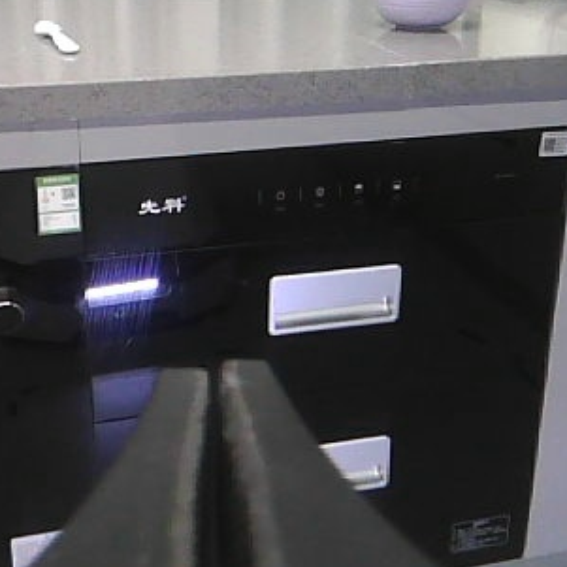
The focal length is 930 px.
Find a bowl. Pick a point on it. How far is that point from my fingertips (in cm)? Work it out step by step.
Where the fingertips would meet: pixel (210, 424), depth ≈ 12.0 cm
Bowl: pixel (413, 0), depth ≈ 118.6 cm
Ahead = object depth - fingertip depth = 118.6 - 12.0 = 106.6 cm
Right of the fingertips ≈ 26.0 cm
Down from the fingertips ≈ -27.3 cm
Total distance = sqrt(ahead^2 + right^2 + down^2) = sqrt(106.6^2 + 26.0^2 + (-27.3)^2) = 113.1 cm
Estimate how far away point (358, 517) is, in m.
0.077
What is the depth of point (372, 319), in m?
1.105
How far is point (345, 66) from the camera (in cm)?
99.1
